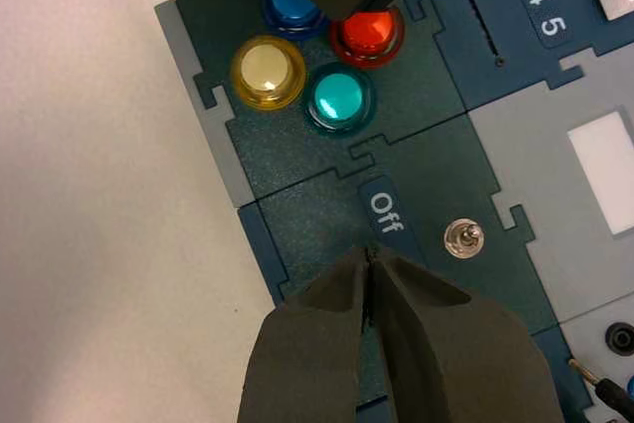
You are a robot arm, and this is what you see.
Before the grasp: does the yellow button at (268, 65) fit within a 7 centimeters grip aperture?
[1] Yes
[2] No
1
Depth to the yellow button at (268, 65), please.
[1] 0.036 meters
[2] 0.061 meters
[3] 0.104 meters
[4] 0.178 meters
4
